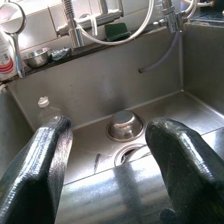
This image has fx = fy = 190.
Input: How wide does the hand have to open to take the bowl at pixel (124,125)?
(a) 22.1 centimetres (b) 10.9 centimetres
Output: (b) 10.9 centimetres
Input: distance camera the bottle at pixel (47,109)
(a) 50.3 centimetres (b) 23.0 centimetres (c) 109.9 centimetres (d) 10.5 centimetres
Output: (a) 50.3 centimetres
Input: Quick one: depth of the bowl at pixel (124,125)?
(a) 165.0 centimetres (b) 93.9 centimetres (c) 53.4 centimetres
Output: (c) 53.4 centimetres
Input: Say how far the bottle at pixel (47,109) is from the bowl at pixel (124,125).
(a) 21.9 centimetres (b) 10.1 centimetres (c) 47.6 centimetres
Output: (a) 21.9 centimetres
